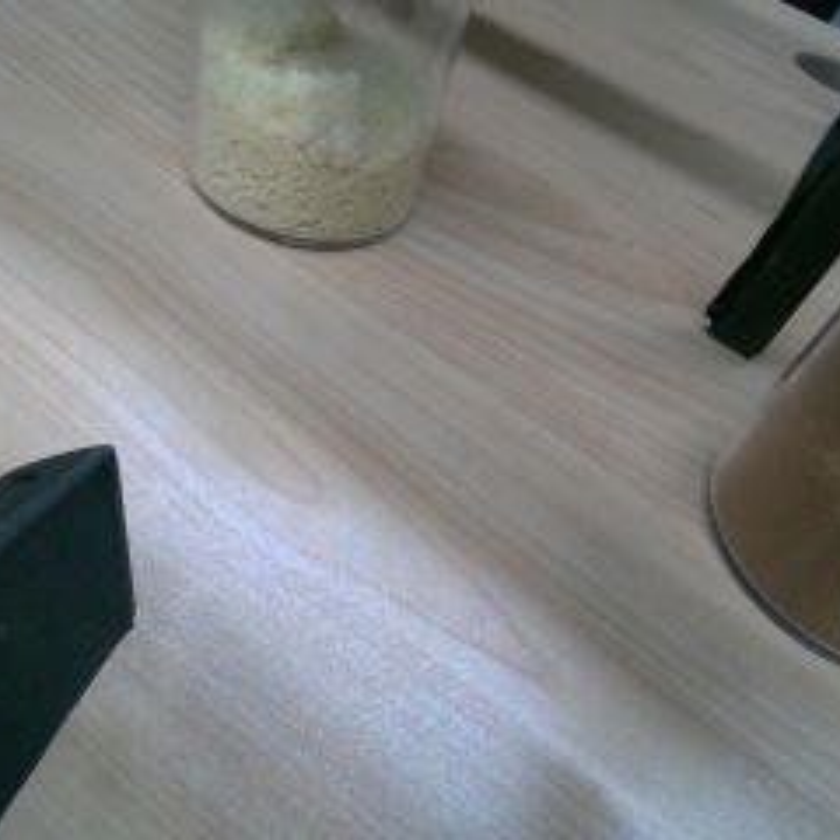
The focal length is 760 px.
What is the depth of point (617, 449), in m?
0.162
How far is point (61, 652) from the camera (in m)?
0.074
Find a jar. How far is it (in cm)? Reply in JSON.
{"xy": [323, 78], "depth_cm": 15.3}
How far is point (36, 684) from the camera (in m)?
0.070
